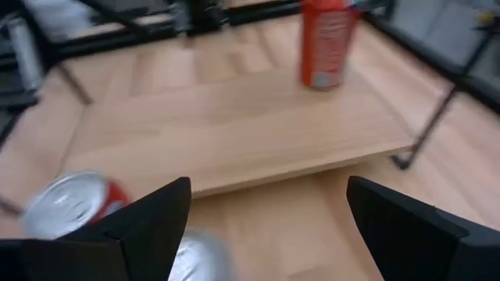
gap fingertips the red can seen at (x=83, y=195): 147 millimetres
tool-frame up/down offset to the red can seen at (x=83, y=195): down by 43 millimetres
